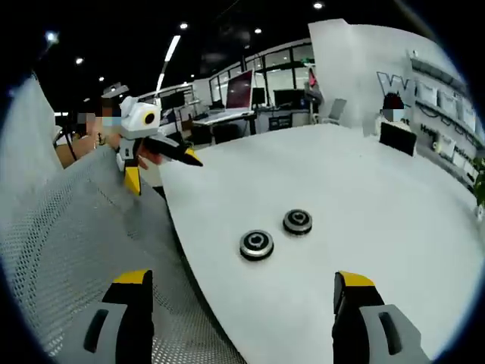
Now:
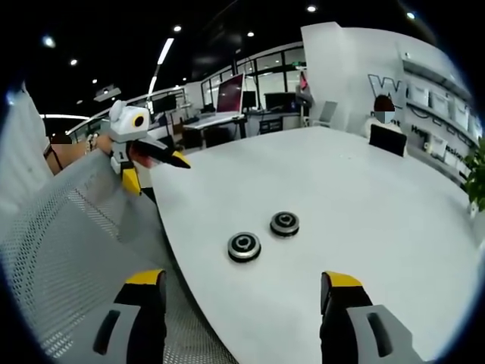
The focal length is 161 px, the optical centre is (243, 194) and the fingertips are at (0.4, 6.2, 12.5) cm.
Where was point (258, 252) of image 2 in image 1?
[270, 250]
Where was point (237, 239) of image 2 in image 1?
[250, 236]
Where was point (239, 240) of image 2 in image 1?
[251, 237]
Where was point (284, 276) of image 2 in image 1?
[297, 276]
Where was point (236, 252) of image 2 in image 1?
[248, 250]
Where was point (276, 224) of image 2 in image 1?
[290, 222]
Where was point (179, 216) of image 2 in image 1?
[190, 213]
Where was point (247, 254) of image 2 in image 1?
[260, 252]
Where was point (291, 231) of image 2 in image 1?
[304, 229]
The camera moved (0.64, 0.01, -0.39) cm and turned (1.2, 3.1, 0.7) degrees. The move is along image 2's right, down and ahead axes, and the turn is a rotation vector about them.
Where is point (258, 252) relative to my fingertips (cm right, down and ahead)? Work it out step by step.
In image 1: (270, 250)
Lens distortion: small
Without the rotation = (270, 250) rotated by (-1.2, -3.1, -0.7) degrees = (262, 253)
Parallax in x = 262 - 258 = 4 px, too small to triangulate
Estimated depth ≈ 19.6 cm
Right of the camera ≈ 1.8 cm
Down from the camera ≈ 7.4 cm
Offset = (right, down, depth) - fingertips = (1.8, 7.4, 19.6) - (0.4, 6.2, 12.5) = (1.4, 1.2, 7.1) cm
Is that point where the fingertips would close? no
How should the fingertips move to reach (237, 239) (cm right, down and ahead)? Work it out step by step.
In image 1: (250, 236)
Lens distortion: small
Without the rotation = (250, 236) rotated by (-1.2, -3.1, -0.7) degrees = (242, 240)
Parallax in x = 242 - 237 = 5 px, too small to triangulate
Estimated depth ≈ 21.0 cm
Right of the camera ≈ -0.9 cm
Down from the camera ≈ 6.0 cm
Offset = (right, down, depth) - fingertips = (-0.9, 6.0, 21.0) - (0.4, 6.2, 12.5) = (-1.3, -0.2, 8.5) cm
Is that point where the fingertips would close? no
